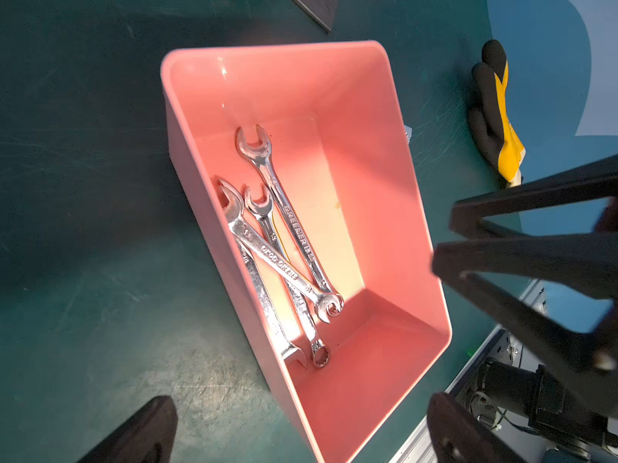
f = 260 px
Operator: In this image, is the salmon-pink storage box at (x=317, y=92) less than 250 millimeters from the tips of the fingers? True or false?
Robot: True
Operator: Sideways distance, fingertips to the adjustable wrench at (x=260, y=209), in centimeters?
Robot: Left 3.7 centimeters
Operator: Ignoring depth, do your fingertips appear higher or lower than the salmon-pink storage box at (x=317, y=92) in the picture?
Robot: Lower
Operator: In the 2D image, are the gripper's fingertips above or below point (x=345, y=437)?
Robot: Above
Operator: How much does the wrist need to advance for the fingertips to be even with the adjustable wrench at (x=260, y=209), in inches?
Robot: 5.4 inches
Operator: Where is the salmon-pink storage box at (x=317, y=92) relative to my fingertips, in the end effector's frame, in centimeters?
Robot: Right 1.0 centimeters; up 9.1 centimeters; forward 17.1 centimeters
